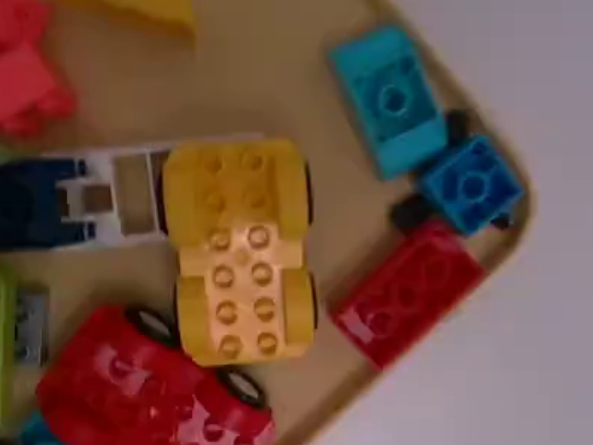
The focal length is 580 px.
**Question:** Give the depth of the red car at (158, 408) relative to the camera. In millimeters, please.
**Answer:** About 241 millimeters

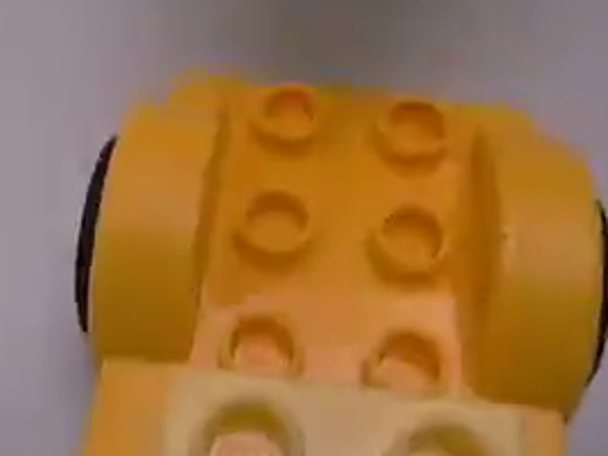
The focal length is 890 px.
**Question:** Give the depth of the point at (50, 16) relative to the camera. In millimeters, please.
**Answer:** About 151 millimeters

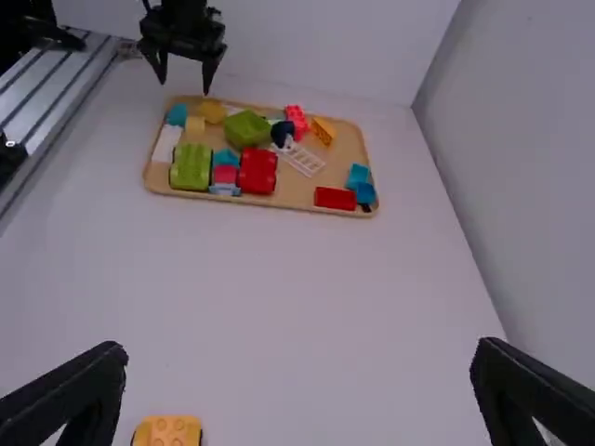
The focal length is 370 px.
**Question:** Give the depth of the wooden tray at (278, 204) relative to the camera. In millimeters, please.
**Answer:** About 564 millimeters

